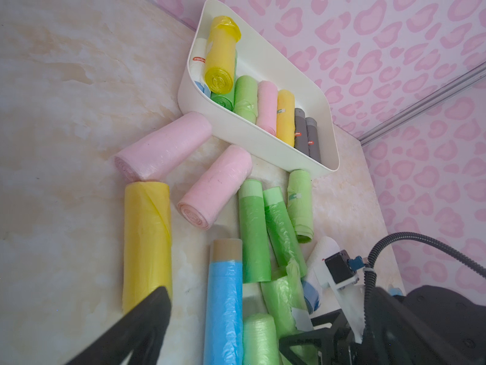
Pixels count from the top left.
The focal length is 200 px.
[request] How far is the yellow roll at pixel <148, 228> in front of your fingers, counting only the direction they point?
(A) 0.106 metres (B) 0.059 metres (C) 0.033 metres
[reply] (A)
[request] Say whether the arm needs to shift left or right to align with the yellow roll at pixel <148, 228>.
(A) right (B) left
[reply] (B)
[request] Quick sanity check: is the pink roll at pixel <144, 161> closer than 0.5 metres to the end effector tips?
(A) No (B) Yes
[reply] (B)
